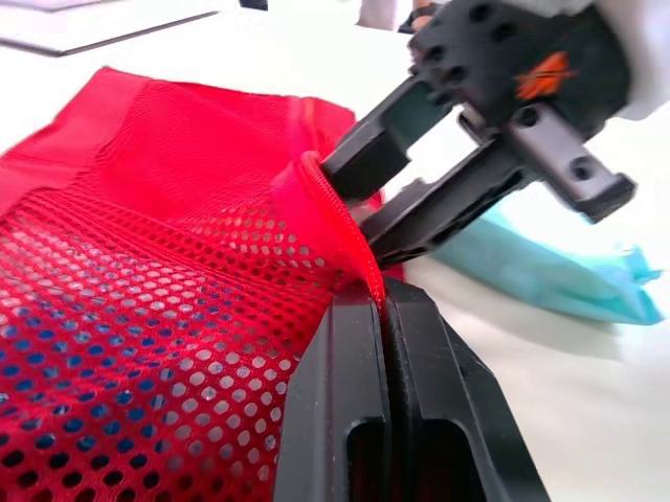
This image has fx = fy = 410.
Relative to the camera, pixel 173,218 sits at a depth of 6.1 inches.
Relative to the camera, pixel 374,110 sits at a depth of 5.4 inches.
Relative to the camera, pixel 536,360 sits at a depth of 5.4 inches.
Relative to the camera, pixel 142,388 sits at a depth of 3.5 inches.
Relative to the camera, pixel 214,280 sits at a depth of 4.9 inches.
